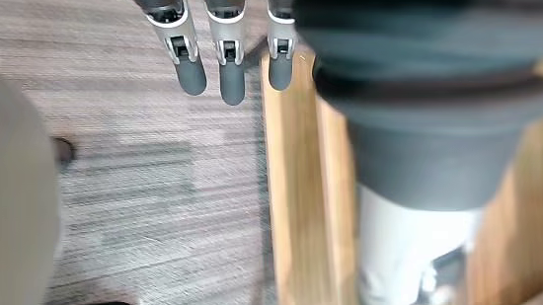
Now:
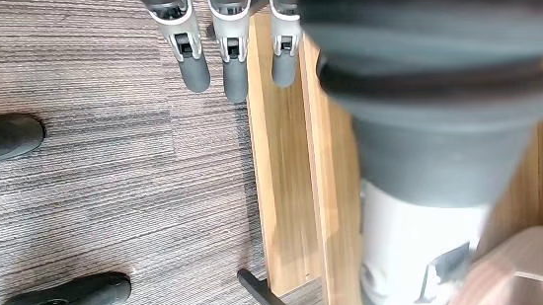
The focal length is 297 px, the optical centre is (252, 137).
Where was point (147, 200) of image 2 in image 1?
[161, 229]
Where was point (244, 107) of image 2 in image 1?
[263, 139]
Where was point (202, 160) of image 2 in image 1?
[219, 191]
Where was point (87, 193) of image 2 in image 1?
[103, 217]
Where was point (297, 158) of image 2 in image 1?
[315, 194]
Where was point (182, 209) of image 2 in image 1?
[194, 240]
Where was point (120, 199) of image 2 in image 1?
[135, 226]
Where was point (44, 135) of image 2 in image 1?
[72, 158]
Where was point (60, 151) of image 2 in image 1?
[84, 174]
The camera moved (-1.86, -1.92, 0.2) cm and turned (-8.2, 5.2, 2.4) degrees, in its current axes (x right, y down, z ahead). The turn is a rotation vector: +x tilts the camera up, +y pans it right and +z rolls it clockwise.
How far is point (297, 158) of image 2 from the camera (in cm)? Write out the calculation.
Same point in image 1: (315, 194)
Lens distortion: small
With the camera's turn undone = (315, 194) rotated by (8.2, -5.2, -2.4) degrees = (288, 148)
Shift in y = 148 - 158 = -10 px
Pixels from centre = 148 - 137 = 11 px
Depth = (focal length * move down - pixels from centre * move ahead) / shift = (297 * (-1.92) - 11 * 0.2) / (-10) = (-570.24 - 2.2) / (-10) = -572.44 / (-10) = 57.2 cm
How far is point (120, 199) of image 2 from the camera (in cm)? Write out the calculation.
Same point in image 1: (135, 226)
Lens distortion: small
With the camera's turn undone = (135, 226) rotated by (8.2, -5.2, -2.4) degrees = (110, 189)
Shift in x = 110 - 120 = -10 px
Pixels from centre = 110 - 252 = -142 px
Depth = (focal length * move right - pixels from centre * move ahead) / shift = (297 * (-1.86) - (-142) * 0.2) / (-10) = (-552.42 - (-28.4)) / (-10) = -524.02 / (-10) = 52.4 cm
